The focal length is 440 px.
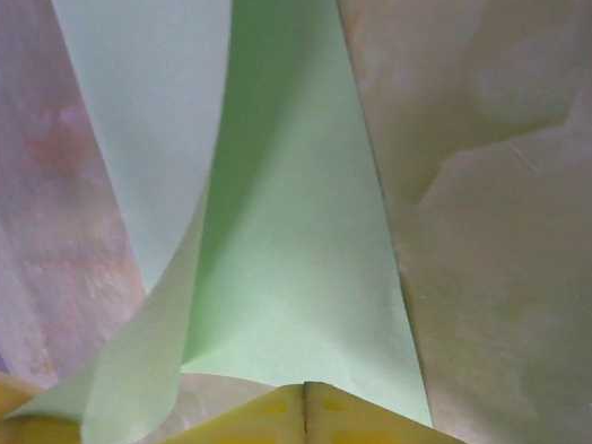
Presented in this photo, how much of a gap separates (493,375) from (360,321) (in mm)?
29

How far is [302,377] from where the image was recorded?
12.3cm

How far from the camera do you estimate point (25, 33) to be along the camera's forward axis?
16.5cm

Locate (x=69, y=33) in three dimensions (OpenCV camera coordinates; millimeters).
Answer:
(-74, -61, 143)

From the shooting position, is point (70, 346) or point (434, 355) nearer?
point (434, 355)

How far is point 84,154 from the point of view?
6.63 inches

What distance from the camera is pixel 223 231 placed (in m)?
0.124

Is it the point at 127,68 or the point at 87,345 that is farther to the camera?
the point at 87,345

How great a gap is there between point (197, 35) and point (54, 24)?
0.253 ft

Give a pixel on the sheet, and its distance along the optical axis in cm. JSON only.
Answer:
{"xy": [293, 244], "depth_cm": 10.6}

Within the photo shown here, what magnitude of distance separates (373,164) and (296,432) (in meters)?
0.049

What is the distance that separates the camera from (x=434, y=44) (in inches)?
2.67

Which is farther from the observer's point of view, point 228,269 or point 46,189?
point 46,189

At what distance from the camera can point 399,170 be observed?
0.261ft

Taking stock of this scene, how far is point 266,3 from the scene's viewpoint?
0.283 feet

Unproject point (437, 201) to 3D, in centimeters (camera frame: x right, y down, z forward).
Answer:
(2.5, -0.4, 7.7)

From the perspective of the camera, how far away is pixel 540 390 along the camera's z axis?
0.249ft

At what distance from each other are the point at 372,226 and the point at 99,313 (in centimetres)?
18.6
